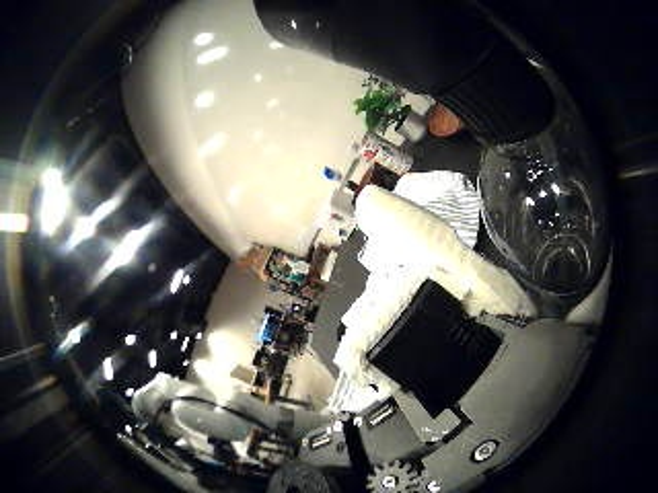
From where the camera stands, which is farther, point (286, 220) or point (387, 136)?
point (286, 220)

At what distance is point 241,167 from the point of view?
112.8cm

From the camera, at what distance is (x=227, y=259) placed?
5.910 metres

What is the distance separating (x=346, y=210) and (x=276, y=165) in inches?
25.81

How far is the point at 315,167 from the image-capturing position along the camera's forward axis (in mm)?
934

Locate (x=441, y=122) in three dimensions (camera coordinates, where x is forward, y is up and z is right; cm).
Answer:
(24.2, 28.1, 26.8)

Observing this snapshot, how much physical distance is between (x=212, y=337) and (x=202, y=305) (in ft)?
4.329

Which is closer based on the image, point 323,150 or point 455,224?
point 455,224

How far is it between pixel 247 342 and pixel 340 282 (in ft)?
20.062

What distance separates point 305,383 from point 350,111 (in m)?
3.787

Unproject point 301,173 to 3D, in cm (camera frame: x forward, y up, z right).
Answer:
(101.7, 48.2, -16.9)

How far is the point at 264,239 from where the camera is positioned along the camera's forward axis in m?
2.360

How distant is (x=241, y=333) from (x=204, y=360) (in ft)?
6.374

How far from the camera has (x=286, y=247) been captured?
2.322 metres

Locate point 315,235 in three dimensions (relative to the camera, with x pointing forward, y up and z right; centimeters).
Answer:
(171.2, 8.6, -11.1)

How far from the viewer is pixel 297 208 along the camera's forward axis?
139.6 cm

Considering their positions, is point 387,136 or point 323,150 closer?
point 387,136

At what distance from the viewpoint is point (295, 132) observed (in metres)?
0.745

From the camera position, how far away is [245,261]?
240.9cm

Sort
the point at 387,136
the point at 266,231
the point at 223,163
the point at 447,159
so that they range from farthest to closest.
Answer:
the point at 266,231 > the point at 223,163 > the point at 387,136 > the point at 447,159

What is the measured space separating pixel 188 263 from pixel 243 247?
2311 millimetres

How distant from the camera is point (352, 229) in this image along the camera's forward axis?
0.771m

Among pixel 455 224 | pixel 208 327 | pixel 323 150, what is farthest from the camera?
pixel 208 327
